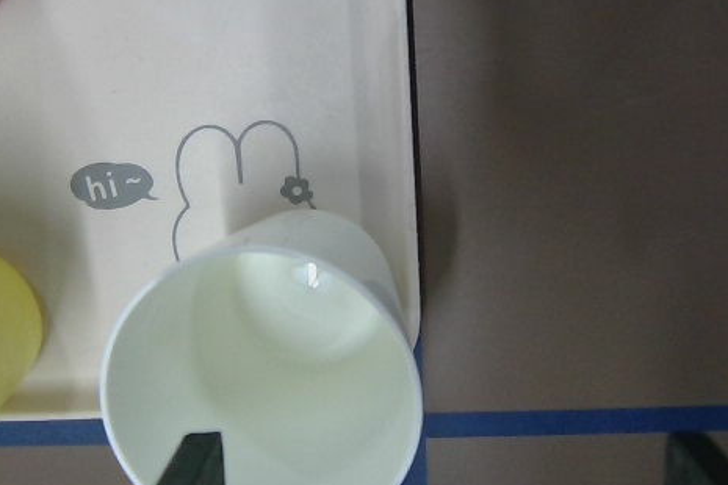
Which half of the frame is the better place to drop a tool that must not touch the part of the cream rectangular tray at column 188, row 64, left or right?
Right
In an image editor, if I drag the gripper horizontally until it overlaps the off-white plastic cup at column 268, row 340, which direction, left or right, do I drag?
Left
